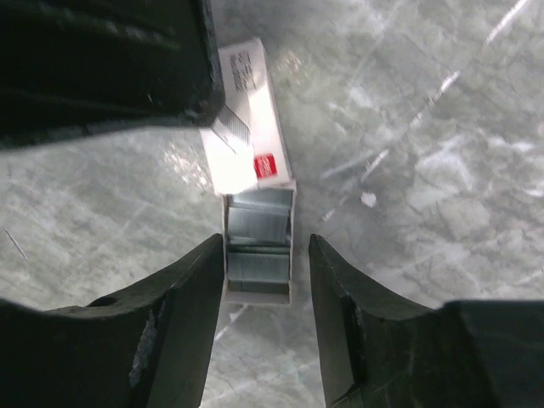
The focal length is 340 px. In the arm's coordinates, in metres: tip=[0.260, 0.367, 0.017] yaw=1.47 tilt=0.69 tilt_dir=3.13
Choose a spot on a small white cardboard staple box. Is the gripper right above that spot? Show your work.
Small white cardboard staple box: pixel (244, 148)
Where the gripper would land: (266, 243)
Offset right in the image ≈ -0.006 m
Offset up in the image ≈ 0.043 m
Image right, in the arm's axes = (cos(yaw), sin(yaw)) = (cos(1.47), sin(1.47)) = (0.101, 0.995)
Image up, in the arm's axes = (-sin(yaw), cos(yaw)) = (-0.995, 0.101)
Move = offset right × image right + offset up × image up = -0.006 × (0.101, 0.995) + 0.043 × (-0.995, 0.101) = (-0.043, -0.002) m
Goal = tip + move = (0.260, 0.367) + (-0.043, -0.002) = (0.217, 0.365) m
Distance to move = √((-0.043)² + (-0.002)²) = 0.043 m
Lined up (within 0.02 m)? 0.043 ≥ 0.02, so no
